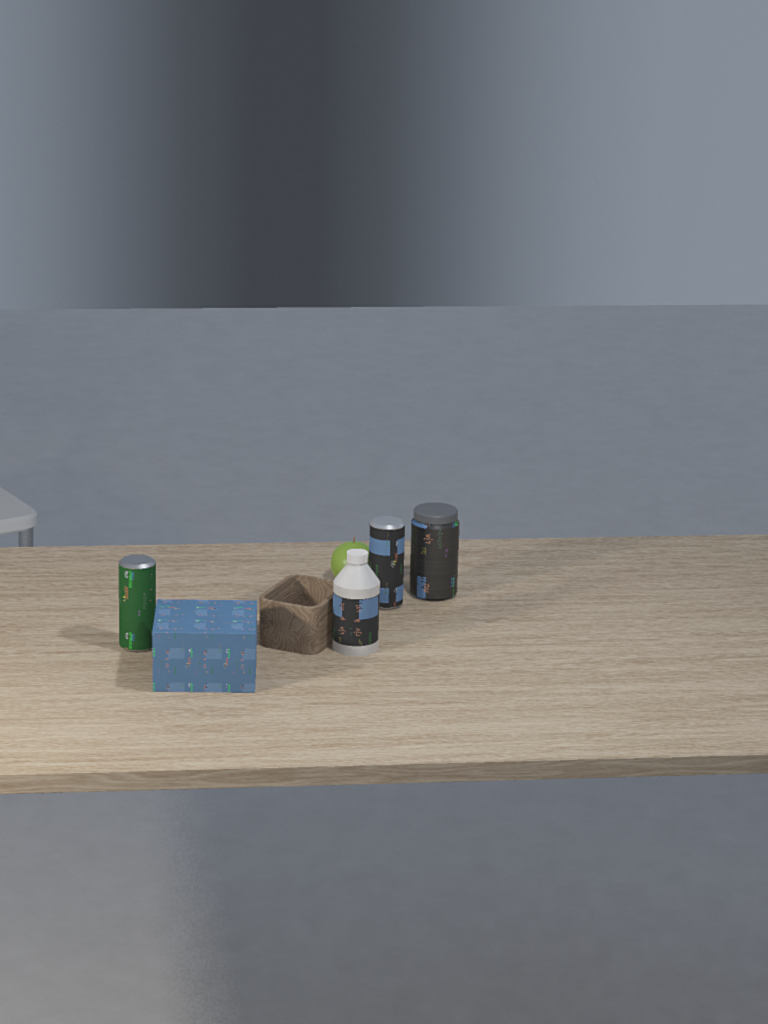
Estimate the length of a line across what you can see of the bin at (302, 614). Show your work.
Real size ~ 10.4 cm
Edge pixels: (260, 613), (332, 615)
Apparent size = sqrt((332 - 260)**2 + (615 - 613)**2) = 72 px
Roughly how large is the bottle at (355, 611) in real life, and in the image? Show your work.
Real size ~ 15.4 cm
Edge pixels: (355, 655), (357, 549)
Apparent size = sqrt((357 - 355)**2 + (655 - 549)**2) = 106 px
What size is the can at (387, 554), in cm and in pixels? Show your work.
Real size ~ 14.1 cm
Edge pixels: (387, 516), (387, 609)
Apparent size = 609 - 516 = 93 px
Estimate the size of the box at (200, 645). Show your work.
Real size ~ 14.3 cm
Edge pixels: (152, 645), (256, 646)
Apparent size = sqrt((256 - 152)**2 + (646 - 645)**2) = 104 px
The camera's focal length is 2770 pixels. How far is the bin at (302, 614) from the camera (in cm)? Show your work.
Depth = focal length * real size / apparent size = 2770 * 10.4 / 72 = 400.1 cm
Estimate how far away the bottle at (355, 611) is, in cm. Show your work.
Depth = focal length * real size / apparent size = 2770 * 15.4 / 106 = 402.4 cm
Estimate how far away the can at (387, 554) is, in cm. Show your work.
Depth = focal length * real size / apparent size = 2770 * 14.1 / 93 = 420.0 cm
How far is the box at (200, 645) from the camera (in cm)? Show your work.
Depth = focal length * real size / apparent size = 2770 * 14.3 / 104 = 380.9 cm
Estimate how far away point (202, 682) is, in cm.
383.4
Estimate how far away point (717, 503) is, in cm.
683.8
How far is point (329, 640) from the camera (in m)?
4.015
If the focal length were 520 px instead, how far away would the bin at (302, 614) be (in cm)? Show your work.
Depth = focal length * real size / apparent size = 520 * 10.4 / 72 = 75.1 cm
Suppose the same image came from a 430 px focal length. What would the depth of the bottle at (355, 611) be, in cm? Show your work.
Depth = focal length * real size / apparent size = 430 * 15.4 / 106 = 62.5 cm
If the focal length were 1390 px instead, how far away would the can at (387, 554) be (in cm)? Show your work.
Depth = focal length * real size / apparent size = 1390 * 14.1 / 93 = 210.7 cm
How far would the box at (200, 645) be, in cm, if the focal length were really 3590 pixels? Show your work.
Depth = focal length * real size / apparent size = 3590 * 14.3 / 104 = 493.6 cm
